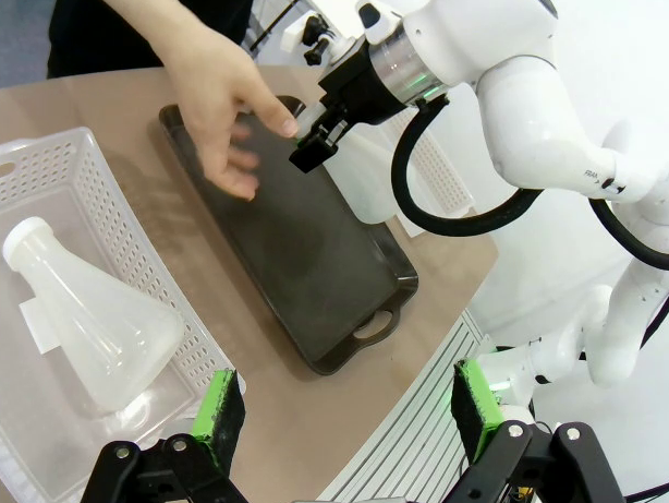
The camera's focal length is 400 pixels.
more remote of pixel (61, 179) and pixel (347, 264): pixel (347, 264)
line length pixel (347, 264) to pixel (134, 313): 35.0 cm
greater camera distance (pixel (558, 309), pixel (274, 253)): pixel (558, 309)
